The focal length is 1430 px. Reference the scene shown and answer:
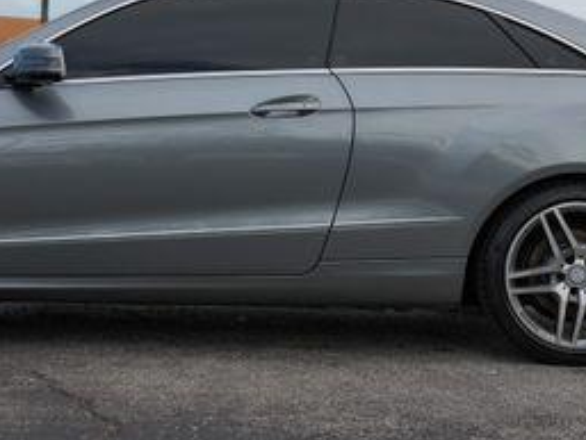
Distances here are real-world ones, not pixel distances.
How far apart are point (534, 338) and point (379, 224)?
69cm

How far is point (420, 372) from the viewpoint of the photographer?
5099 millimetres

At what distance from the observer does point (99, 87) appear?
5183mm

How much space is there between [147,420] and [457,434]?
90 cm

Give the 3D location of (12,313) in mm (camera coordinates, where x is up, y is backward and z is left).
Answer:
(-398, -6064, 1193)

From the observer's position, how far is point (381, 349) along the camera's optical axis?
5.55 meters

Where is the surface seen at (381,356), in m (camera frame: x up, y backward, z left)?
(-0.51, -5.40, -0.33)

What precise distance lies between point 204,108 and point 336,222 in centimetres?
63

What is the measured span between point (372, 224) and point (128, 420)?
1.42m

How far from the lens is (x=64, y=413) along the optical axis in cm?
422

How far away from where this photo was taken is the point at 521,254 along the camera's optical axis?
17.5ft

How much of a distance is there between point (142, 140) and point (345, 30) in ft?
2.92

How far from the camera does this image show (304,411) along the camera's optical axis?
4408mm

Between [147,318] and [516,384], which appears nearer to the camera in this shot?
[516,384]

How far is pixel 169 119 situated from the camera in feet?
16.9

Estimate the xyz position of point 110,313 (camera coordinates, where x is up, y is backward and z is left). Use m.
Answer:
(-0.40, -6.15, 0.78)

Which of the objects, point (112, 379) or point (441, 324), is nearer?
point (112, 379)

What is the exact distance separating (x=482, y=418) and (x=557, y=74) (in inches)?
62.1

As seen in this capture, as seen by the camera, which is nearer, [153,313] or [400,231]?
[400,231]

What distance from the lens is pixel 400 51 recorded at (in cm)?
538

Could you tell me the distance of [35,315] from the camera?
6.03m
